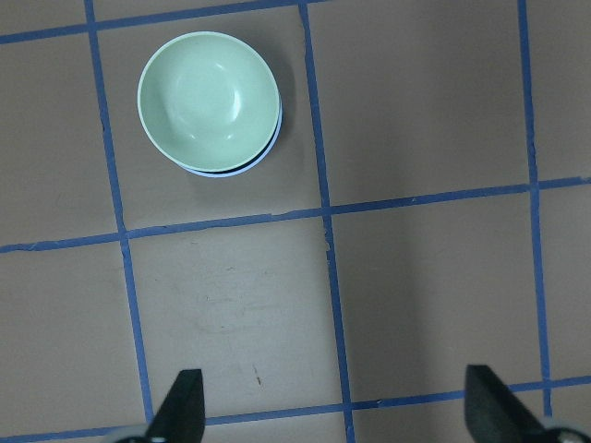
**What's the depth to the green bowl @ 208,97, in centimeters? A rough figure will do.**
48 cm

**Is it more than 20 cm from the camera to the spot at 55,317? Yes or no?**
yes

**What's the range from the camera to the spot at 209,157, in centimeters? A rough figure will do.**
47 cm

**Find the distance between the spot at 254,170 and the camera. Use centimeters. A rough figure will do.**
50 cm

